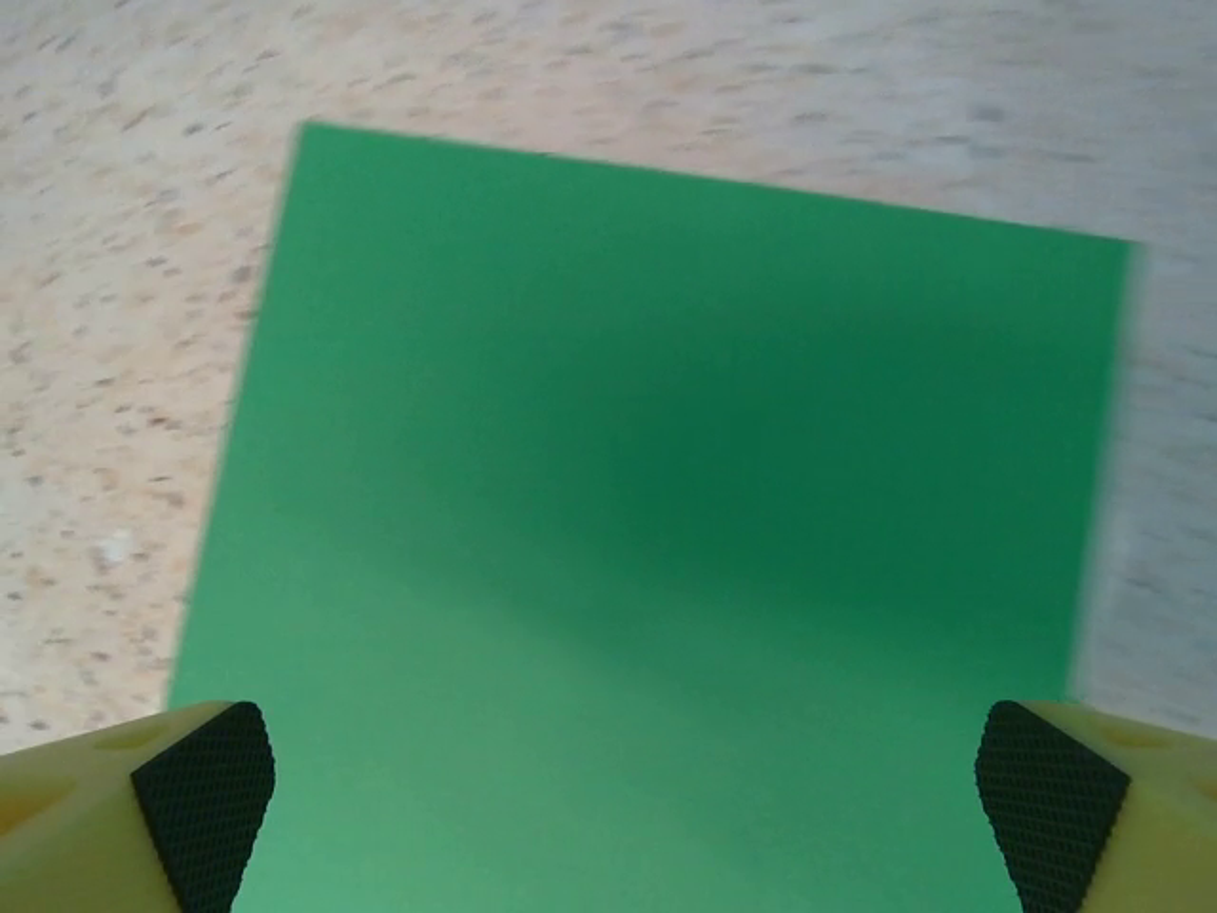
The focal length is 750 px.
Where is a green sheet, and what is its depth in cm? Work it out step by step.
Location: (653, 512)
Endpoints: (214, 506), (1072, 633)
Span in the image = sqrt((1072 - 214)^2 + (633 - 506)^2) = 867 px
Actual span: about 18.6 cm
Distance = focal length * actual span / span in the image = 750 * 18.6 / 867 = 16.1 cm
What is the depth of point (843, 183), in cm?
16.2
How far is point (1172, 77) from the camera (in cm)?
15.8
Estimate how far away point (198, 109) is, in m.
0.177
